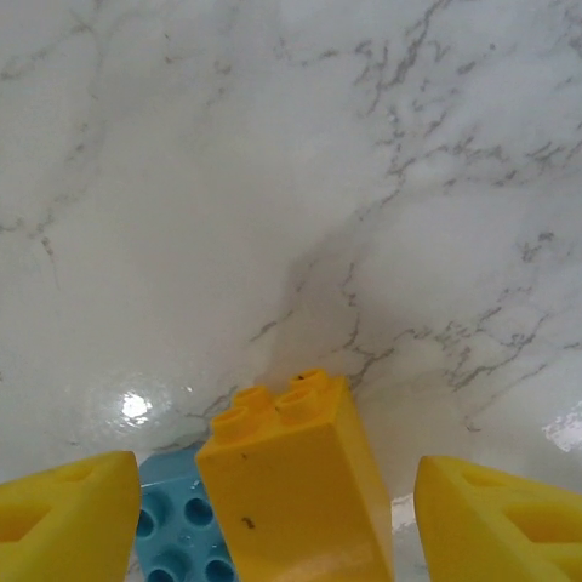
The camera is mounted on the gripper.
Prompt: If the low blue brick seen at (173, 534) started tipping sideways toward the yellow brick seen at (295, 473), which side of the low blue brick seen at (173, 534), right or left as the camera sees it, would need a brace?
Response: right

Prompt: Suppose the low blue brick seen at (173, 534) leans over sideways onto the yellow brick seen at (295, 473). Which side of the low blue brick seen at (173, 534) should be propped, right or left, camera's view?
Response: right

